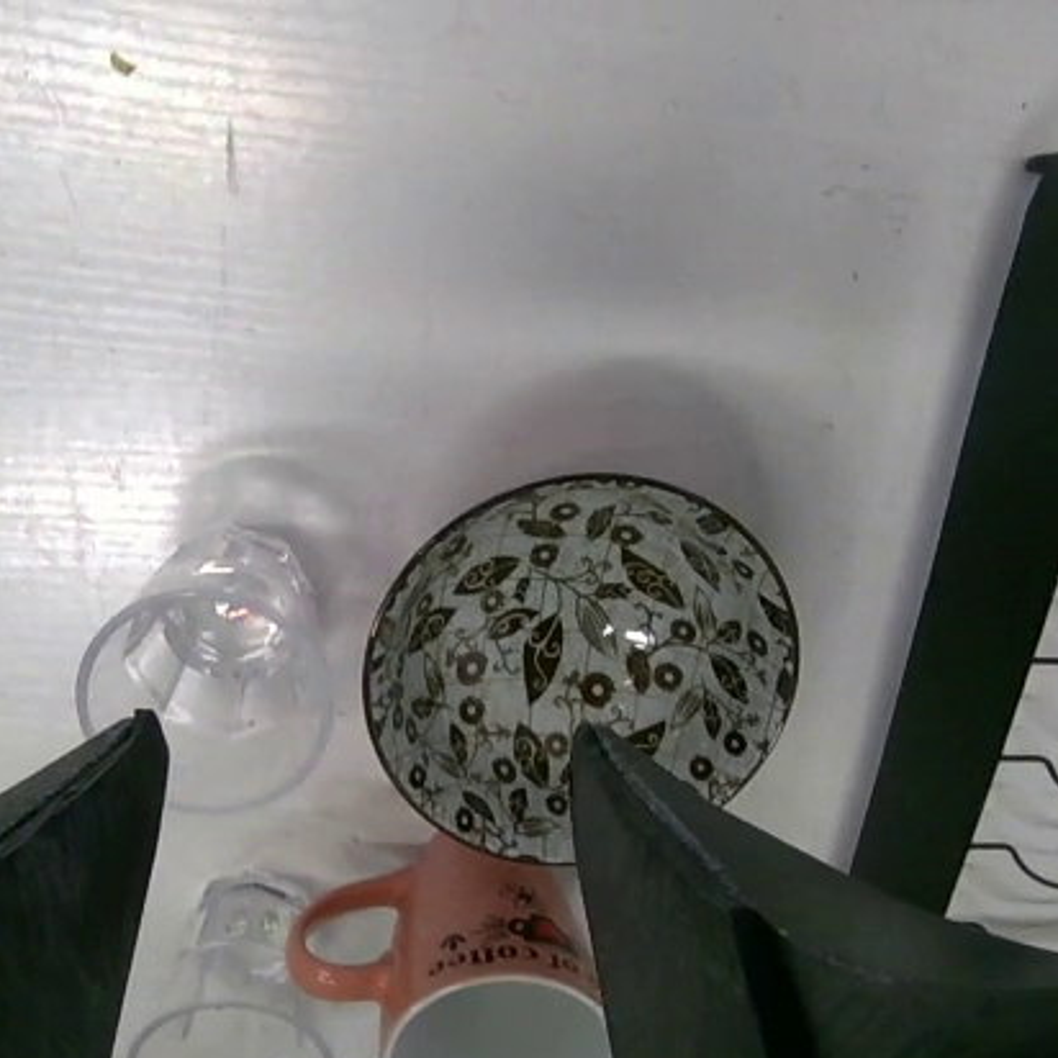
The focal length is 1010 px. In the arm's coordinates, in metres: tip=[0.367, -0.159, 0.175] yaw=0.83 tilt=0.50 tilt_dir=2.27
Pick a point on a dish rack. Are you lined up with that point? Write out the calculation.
Dish rack: at (1051, 797)
Where the gripper would land: (352, 476)
Offset right in the picture ≈ 0.234 m
Offset up in the picture ≈ -0.107 m
Picture right, in the arm's axes = (cos(yaw), sin(yaw)) = (cos(0.83), sin(0.83)) = (0.675, 0.738)
Picture up, in the arm's axes = (-sin(yaw), cos(yaw)) = (-0.738, 0.675)
Move = offset right × picture right + offset up × picture up = 0.234 × (0.675, 0.738) + (-0.107) × (-0.738, 0.675) = (0.237, 0.100) m
New position = tip + move = (0.367, -0.159) + (0.237, 0.100) = (0.604, -0.059) m
Distance to move = √(0.237² + 0.100²) = 0.257 m
Lined up (within 0.02 m)? 0.257 ≥ 0.02, so no
